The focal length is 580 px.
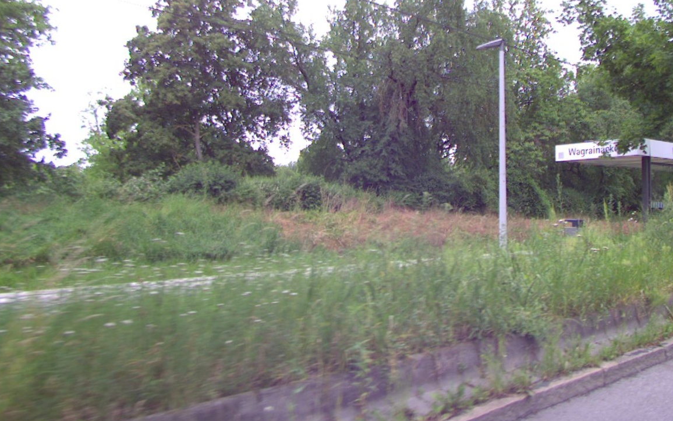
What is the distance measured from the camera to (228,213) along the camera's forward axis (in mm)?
20984

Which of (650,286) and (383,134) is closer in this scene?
(650,286)

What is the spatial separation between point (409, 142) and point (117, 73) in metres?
15.3

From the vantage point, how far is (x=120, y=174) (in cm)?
2714

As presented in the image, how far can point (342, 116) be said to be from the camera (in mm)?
28698

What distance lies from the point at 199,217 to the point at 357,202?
319 inches

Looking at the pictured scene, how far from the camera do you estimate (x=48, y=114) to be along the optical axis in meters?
19.8

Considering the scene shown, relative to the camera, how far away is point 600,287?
19.5 feet

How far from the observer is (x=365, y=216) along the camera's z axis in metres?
24.4

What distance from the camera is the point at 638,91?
11.4 metres

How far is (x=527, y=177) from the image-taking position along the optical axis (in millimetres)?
32400

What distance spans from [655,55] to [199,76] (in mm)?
22079

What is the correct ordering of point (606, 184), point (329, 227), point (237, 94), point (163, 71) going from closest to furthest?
point (329, 227) → point (163, 71) → point (237, 94) → point (606, 184)

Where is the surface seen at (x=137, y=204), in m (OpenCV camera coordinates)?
(-7.03, -0.22, 20.67)

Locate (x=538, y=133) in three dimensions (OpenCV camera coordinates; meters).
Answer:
(12.18, -4.50, 34.45)

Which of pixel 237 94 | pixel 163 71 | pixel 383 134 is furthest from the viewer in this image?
pixel 237 94

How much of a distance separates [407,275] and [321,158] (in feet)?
92.5

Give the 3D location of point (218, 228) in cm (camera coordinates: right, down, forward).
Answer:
(-399, 58, 1982)

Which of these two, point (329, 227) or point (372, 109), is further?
point (372, 109)

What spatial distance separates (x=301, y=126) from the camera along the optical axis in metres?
32.2

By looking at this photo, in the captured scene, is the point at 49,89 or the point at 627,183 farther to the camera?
the point at 627,183

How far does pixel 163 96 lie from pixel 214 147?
10.9 ft

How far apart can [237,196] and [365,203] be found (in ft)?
17.7
